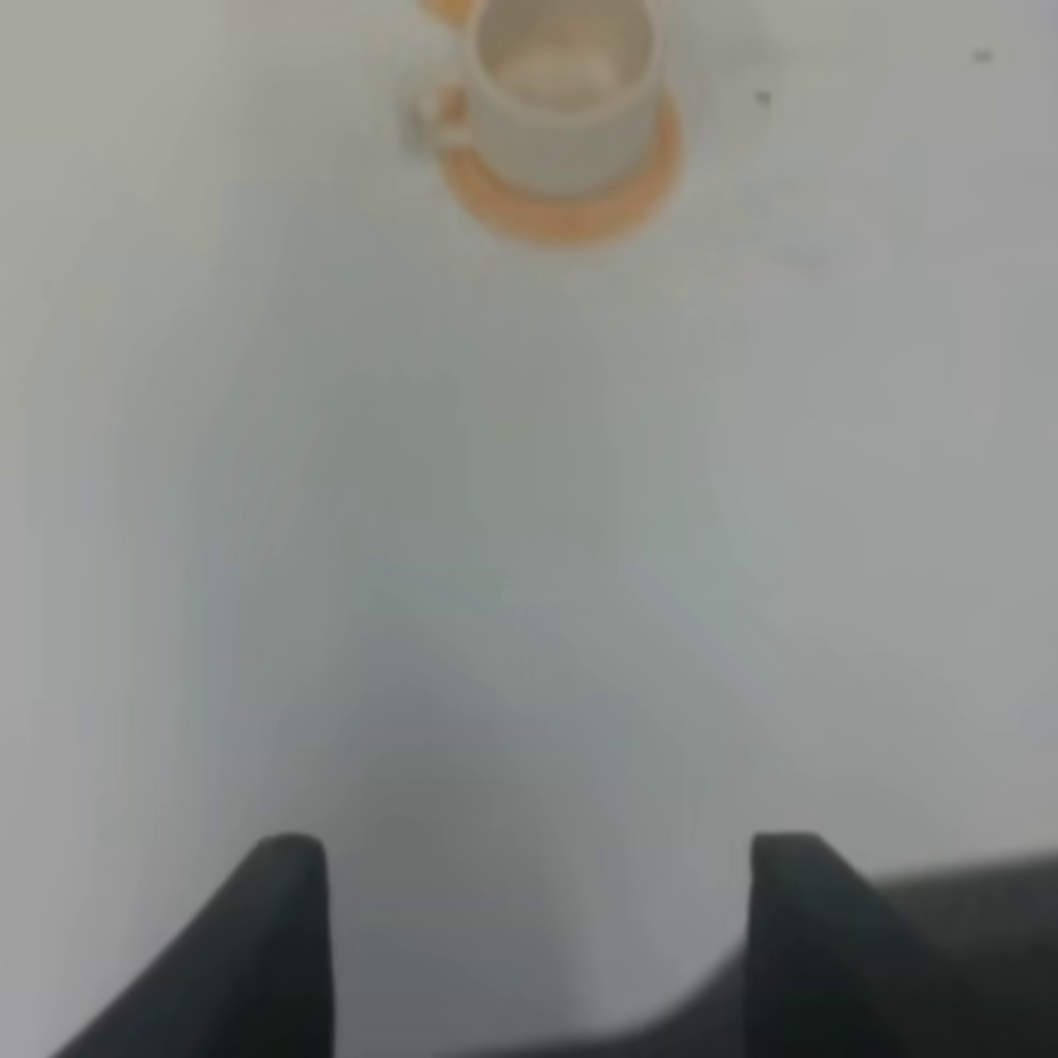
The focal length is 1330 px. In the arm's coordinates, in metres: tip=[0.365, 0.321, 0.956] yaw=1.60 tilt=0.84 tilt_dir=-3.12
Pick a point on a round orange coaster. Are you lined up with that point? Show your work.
Round orange coaster: at (558, 221)
Going straight down, the gripper lands at: (525, 1015)
Gap right in the picture ≈ 0.010 m
Gap up in the picture ≈ 0.180 m
Picture right, in the arm's axes = (cos(yaw), sin(yaw)) = (cos(1.60), sin(1.60)) = (-0.029, 1.000)
Picture up, in the arm's axes = (-sin(yaw), cos(yaw)) = (-1.000, -0.029)
Move = gap right × picture right + gap up × picture up = 0.010 × (-0.029, 1.000) + 0.180 × (-1.000, -0.029) = (-0.180, 0.005) m
Goal = tip + move = (0.365, 0.321) + (-0.180, 0.005) = (0.185, 0.326) m
Length of the move = √((-0.180)² + 0.005²) = 0.180 m
Lined up (within 0.02 m)? 0.180 ≥ 0.02, so no
